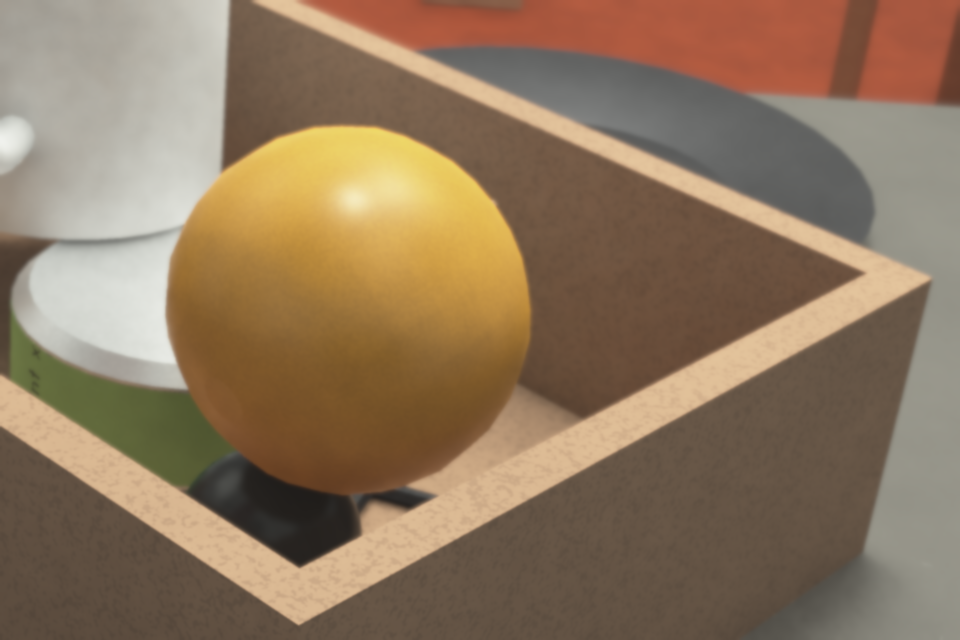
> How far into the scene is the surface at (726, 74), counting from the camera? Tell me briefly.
That's 253.3cm.
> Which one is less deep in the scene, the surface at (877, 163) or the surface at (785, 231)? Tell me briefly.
Closer: the surface at (785, 231)
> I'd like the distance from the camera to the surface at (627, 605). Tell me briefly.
40.6cm.
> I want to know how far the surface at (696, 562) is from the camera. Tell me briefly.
Somewhere near 42.3cm.
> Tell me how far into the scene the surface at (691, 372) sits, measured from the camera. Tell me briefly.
The surface at (691, 372) sits about 40.6cm away.
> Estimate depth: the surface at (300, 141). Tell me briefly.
It's roughly 39.1cm from the lens.
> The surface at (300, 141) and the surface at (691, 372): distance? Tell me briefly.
My estimate is 9.0cm.
